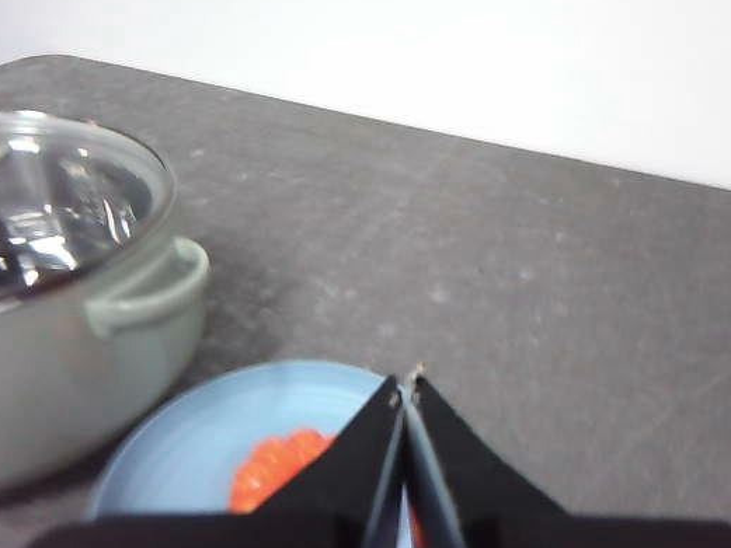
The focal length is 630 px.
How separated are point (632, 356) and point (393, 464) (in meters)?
0.425

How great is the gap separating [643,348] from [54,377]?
40.1cm

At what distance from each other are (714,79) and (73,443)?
0.678 m

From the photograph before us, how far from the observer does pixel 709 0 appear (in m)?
0.618

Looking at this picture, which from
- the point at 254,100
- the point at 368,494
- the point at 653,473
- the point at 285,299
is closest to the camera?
the point at 368,494

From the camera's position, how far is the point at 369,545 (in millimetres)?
82

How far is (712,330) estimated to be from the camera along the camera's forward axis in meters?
0.499

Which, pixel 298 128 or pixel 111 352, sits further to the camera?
pixel 298 128

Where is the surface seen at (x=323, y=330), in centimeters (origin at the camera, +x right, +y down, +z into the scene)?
(-3.3, 4.4, 49.5)

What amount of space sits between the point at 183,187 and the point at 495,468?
0.631 metres

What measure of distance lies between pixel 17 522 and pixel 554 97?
2.166 ft

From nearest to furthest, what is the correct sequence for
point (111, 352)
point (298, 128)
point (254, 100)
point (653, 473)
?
point (111, 352) < point (653, 473) < point (298, 128) < point (254, 100)

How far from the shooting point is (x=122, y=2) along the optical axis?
92.1 cm

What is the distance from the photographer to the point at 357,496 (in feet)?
0.269

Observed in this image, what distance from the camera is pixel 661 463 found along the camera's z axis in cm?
39.5

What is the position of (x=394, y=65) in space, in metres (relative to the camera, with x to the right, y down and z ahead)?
(0.038, -0.266, 0.803)

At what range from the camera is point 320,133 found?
0.796m

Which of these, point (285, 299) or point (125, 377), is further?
point (285, 299)

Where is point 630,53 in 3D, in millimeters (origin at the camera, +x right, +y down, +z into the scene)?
(290, -242, 678)

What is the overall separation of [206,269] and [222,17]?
24.74 inches

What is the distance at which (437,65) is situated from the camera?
2.557ft

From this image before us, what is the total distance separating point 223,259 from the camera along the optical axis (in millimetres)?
569

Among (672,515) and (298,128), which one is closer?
(672,515)
